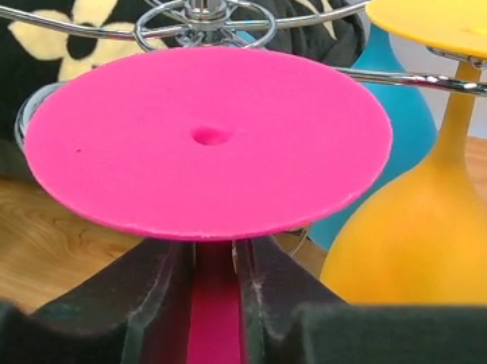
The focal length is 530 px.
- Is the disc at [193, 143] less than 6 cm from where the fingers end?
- Yes
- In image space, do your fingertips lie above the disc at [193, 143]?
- No.
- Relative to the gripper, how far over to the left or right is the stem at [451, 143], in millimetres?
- From here, 84 mm to the right.
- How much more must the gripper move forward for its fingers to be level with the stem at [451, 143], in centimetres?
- Close to 4.3 cm.
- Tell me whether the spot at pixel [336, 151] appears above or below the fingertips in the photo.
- The spot at pixel [336, 151] appears above the fingertips in the photo.
